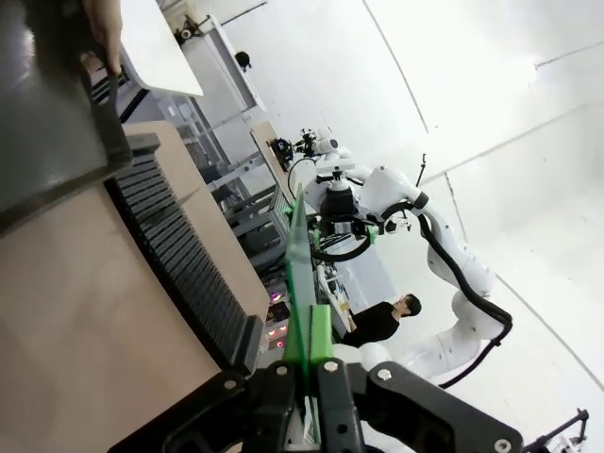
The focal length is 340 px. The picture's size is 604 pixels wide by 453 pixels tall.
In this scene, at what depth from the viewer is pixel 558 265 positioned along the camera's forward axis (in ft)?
11.11

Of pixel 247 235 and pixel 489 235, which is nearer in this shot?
pixel 247 235

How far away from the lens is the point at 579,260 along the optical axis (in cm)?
322.3

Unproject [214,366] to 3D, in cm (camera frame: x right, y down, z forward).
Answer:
(-15.6, 24.2, 56.7)

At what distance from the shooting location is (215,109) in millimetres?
3731

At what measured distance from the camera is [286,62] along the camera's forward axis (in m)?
3.68

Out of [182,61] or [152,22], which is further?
[182,61]

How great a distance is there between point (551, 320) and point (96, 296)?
3.95 metres

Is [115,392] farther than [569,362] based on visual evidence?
No

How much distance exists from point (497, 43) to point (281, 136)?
3136 millimetres

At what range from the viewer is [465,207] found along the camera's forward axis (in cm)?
437.5

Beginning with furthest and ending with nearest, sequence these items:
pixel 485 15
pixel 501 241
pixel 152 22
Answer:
pixel 501 241
pixel 485 15
pixel 152 22

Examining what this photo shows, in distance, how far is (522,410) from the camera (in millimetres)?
2316

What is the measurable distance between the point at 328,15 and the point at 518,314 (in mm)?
4056

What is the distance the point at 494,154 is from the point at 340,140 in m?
2.16

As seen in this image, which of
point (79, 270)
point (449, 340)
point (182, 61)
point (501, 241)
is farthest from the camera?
point (501, 241)

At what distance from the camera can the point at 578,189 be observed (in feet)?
13.63

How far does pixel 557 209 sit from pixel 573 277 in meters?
1.50

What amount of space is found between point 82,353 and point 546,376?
353.5cm

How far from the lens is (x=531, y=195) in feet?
14.02

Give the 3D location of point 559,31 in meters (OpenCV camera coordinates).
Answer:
(3.696, -2.868, 3.261)

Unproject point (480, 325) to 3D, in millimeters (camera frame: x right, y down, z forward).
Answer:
(433, 227, 728)

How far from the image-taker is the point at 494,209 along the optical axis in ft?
14.37
